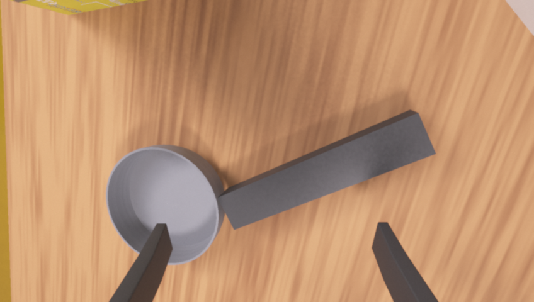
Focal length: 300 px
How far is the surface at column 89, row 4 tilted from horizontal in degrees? 90°
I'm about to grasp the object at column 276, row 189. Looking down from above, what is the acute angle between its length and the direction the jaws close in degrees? 26°
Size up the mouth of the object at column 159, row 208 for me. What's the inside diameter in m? 0.078 metres
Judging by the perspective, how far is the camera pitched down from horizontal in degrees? 72°
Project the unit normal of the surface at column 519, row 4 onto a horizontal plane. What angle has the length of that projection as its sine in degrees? 90°
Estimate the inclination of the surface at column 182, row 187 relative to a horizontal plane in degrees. 0°
